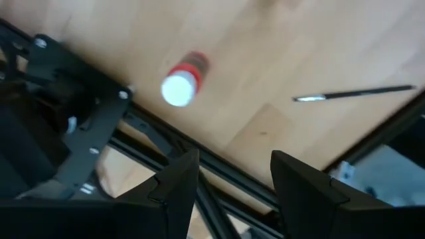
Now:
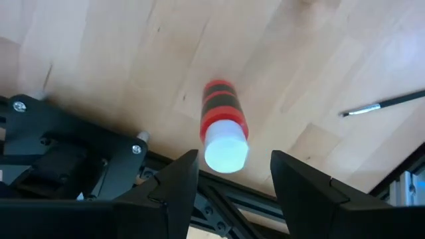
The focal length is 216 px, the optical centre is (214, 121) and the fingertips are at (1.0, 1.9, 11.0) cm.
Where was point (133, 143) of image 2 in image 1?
[121, 89]
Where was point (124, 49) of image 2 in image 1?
[127, 14]
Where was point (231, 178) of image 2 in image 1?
[197, 139]
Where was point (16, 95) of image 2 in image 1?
[39, 34]
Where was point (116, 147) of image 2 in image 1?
[108, 90]
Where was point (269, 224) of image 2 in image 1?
[225, 188]
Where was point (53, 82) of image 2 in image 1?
[70, 31]
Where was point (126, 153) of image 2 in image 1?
[114, 96]
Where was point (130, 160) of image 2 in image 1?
[117, 103]
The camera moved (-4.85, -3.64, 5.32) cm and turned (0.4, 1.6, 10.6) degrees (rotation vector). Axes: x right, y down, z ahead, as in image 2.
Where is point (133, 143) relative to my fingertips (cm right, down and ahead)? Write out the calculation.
Same point in image 1: (121, 89)
Lens distortion: small
With the camera's turn undone = (121, 89) rotated by (-0.4, -1.6, -10.6) degrees = (110, 109)
Shift in y = 109 - 143 = -34 px
Pixels from centre = 109 - 121 = -12 px
Depth = (focal length · move down - pixels from centre · move ahead) / shift = (216 · (-3.64) - (-12) · 5.32) / (-34) = (-786.24 - (-63.84)) / (-34) = -722.4 / (-34) = 21.2 cm
Right of the camera = (x - centre x) · depth / focal length = (133 - 214) · 21.2 / 216 = -8.0 cm
Down from the camera = (y - centre y) · depth / focal length = (143 - 121) · 21.2 / 216 = 2.2 cm
Offset = (right, down, depth) - fingertips = (-8.0, 2.2, 21.2) - (1.0, 1.9, 11.0) = (-9.0, 0.3, 10.2) cm
If I closed now, would that point be between the fingertips? no
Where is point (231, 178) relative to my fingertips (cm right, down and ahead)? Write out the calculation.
Same point in image 1: (197, 139)
Lens distortion: small
With the camera's turn undone = (197, 139) rotated by (-0.4, -1.6, -10.6) degrees = (195, 144)
Shift in x = 195 - 231 = -36 px
Pixels from centre = 195 - 214 = -19 px
Depth = (focal length · move right - pixels from centre · move ahead) / shift = (216 · (-4.85) - (-19) · 5.32) / (-36) = (-1047.6 - (-101.08)) / (-36) = -946.52 / (-36) = 26.3 cm
Right of the camera = (x - centre x) · depth / focal length = (231 - 214) · 26.3 / 216 = 2.1 cm
Down from the camera = (y - centre y) · depth / focal length = (178 - 121) · 26.3 / 216 = 6.9 cm
Offset = (right, down, depth) - fingertips = (2.1, 6.9, 26.3) - (1.0, 1.9, 11.0) = (1.1, 5.0, 15.3) cm
If I closed now, would that point be between the fingertips? no
